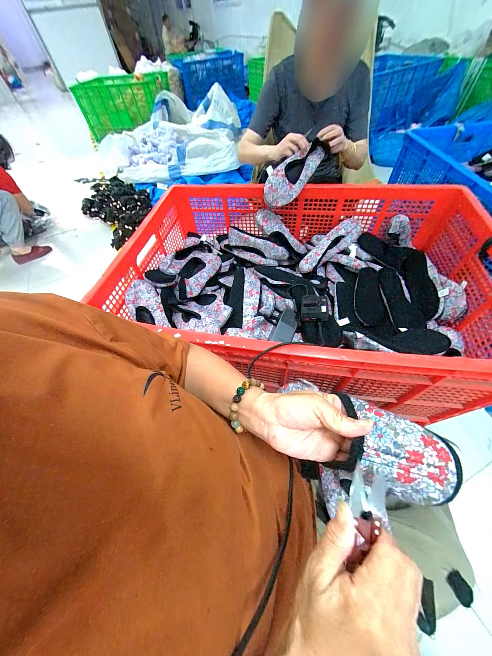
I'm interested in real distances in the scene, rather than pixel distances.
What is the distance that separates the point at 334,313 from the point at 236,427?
0.56 m

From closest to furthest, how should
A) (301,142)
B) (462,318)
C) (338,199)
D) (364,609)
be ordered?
(364,609)
(462,318)
(301,142)
(338,199)

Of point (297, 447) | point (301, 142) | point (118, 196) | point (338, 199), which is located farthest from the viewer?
point (118, 196)

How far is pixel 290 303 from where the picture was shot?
0.73 metres

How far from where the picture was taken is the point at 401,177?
1.07 meters

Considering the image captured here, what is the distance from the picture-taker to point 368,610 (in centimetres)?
14.7

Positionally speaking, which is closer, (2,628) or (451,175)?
(2,628)

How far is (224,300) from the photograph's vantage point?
760 mm

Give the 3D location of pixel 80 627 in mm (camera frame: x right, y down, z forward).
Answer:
(-89, 161, 120)

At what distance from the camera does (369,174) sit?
1.17m

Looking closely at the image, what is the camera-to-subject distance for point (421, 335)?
627 mm

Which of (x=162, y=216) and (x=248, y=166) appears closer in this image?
(x=162, y=216)

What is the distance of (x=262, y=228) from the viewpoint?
0.86 metres

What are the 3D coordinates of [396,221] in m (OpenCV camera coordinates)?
(0.544, -0.384, 0.810)

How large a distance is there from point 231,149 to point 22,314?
2.13 meters

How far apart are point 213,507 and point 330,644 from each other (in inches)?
4.59

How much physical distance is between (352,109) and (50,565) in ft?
5.19

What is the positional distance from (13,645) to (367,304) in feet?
2.78

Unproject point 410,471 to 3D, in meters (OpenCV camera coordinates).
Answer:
(0.133, 0.116, 0.180)

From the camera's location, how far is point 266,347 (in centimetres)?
43.3

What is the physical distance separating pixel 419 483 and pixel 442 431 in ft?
2.98

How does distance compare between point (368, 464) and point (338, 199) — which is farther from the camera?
point (338, 199)

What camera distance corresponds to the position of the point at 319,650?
160 millimetres
